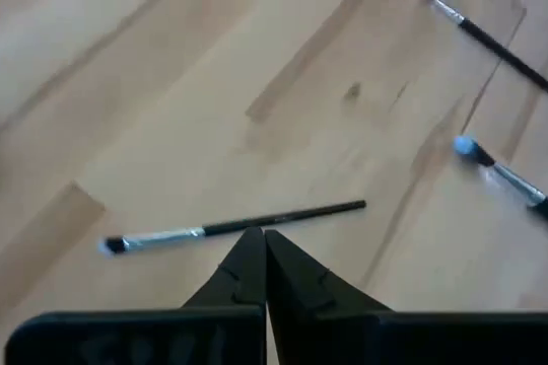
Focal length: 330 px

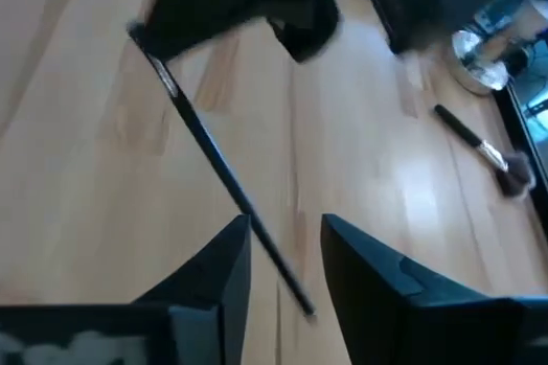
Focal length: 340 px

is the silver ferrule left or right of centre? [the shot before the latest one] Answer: Left
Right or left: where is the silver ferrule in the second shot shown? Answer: Right
